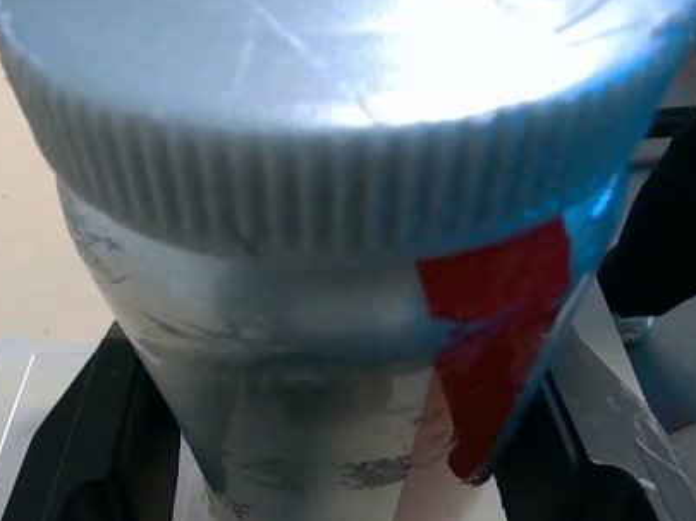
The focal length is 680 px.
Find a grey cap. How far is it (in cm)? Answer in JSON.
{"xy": [267, 64], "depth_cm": 4.8}
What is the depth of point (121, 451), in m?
0.083
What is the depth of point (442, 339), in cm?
6.2
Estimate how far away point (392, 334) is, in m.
0.061
